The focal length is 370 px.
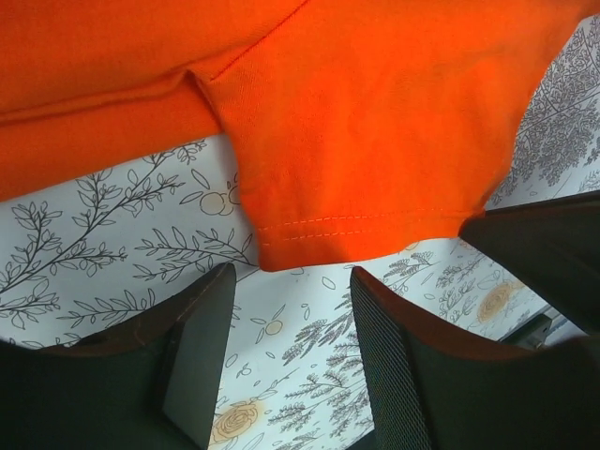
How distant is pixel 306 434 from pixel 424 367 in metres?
0.216

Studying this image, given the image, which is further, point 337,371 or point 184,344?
point 337,371

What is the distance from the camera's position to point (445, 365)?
54 millimetres

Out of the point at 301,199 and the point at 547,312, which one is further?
the point at 547,312

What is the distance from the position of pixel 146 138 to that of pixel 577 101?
0.248 meters

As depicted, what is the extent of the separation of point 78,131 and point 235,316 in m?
0.100

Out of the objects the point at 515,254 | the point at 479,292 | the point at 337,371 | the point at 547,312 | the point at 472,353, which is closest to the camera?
the point at 472,353

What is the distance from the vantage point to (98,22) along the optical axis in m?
0.084

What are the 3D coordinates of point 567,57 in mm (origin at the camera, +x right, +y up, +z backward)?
(149, 92, -196)

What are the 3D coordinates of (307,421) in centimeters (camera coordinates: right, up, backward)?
(1.0, -12.6, -23.8)

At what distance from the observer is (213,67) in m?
0.100

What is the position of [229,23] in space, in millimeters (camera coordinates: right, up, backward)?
(-16, 53, -95)

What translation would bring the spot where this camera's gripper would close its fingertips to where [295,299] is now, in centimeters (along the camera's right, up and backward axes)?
(0.3, -1.7, -3.0)

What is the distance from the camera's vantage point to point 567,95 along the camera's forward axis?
0.696 ft

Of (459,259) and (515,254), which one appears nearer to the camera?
(515,254)

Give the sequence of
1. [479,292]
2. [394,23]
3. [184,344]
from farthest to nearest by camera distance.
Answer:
[479,292]
[394,23]
[184,344]

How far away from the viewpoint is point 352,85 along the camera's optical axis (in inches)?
5.00

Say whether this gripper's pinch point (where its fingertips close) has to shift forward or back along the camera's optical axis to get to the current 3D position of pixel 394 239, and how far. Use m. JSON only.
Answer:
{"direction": "forward", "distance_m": 0.022}

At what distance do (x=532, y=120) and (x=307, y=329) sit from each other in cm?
17.4

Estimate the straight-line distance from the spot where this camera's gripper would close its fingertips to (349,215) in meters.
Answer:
0.035

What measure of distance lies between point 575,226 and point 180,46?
18.2cm

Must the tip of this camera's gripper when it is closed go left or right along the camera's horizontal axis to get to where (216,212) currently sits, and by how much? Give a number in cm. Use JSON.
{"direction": "left", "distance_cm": 2.7}

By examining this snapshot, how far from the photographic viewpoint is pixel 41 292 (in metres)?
0.119

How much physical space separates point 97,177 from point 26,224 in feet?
0.080

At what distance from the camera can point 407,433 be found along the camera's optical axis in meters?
0.074

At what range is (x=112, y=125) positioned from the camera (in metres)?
0.101

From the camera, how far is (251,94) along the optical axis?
0.108 meters
